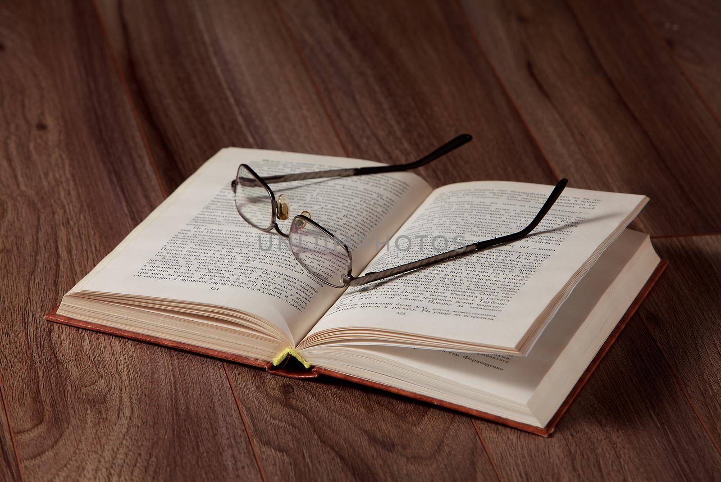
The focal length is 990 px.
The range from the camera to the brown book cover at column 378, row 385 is 468 millimetres.
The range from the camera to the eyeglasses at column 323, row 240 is 513 millimetres.
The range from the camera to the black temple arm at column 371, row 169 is 577 millimetres.
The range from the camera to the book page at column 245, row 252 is 519 millimetres.
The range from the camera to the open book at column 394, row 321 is 458 millimetres.
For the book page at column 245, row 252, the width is 109 millimetres.
